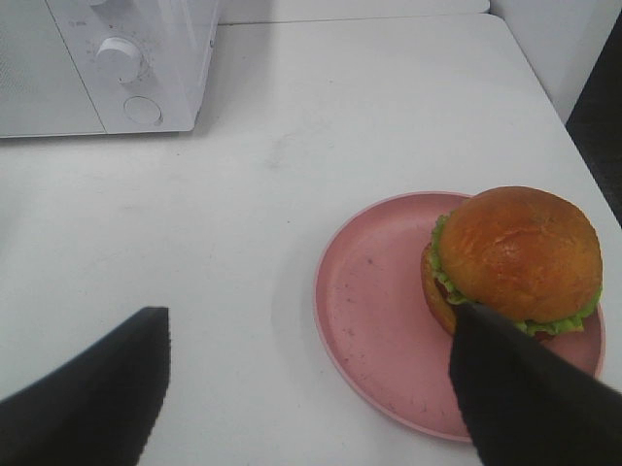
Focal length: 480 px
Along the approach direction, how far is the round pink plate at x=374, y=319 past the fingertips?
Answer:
21.8cm
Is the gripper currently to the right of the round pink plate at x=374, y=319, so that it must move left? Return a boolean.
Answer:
false
